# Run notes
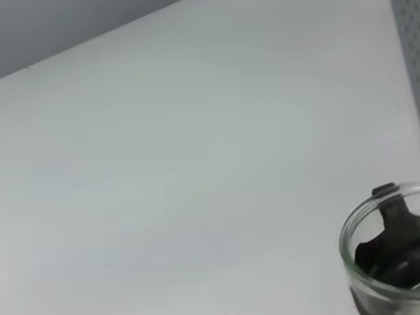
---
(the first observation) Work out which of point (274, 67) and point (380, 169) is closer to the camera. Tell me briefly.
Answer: Point (380, 169).
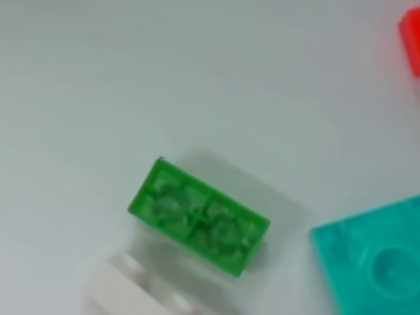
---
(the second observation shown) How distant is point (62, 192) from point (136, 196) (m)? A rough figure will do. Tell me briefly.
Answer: It's about 0.02 metres.
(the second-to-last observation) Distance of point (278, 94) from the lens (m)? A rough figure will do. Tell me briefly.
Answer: Estimated at 0.59 metres.
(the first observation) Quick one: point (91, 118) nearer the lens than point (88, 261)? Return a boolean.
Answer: false
